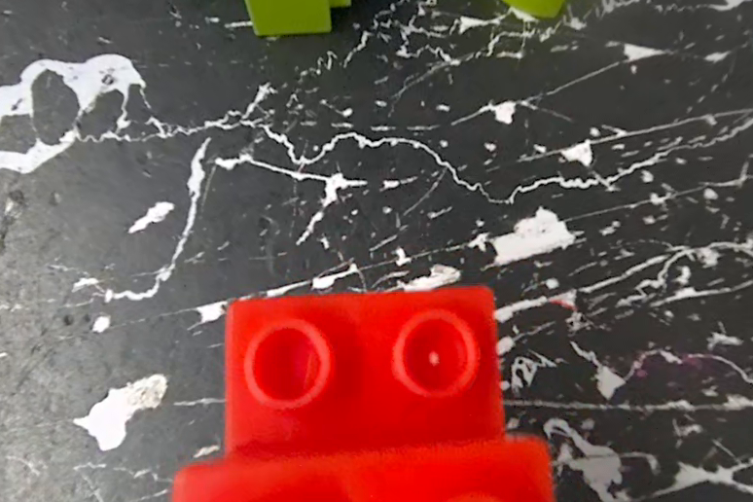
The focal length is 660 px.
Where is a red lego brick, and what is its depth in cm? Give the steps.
Pixel: (348, 369)
Edges: (226, 380), (497, 361)
Apparent size = √((497 − 226)² + (380 − 361)²) = 272 px
Physical size ≈ 3.0 cm
Distance = focal length × physical size / apparent size = 660 × 3.0 / 272 = 7.3 cm
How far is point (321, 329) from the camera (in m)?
0.074
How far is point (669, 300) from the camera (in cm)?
16.2
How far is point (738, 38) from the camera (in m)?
0.179
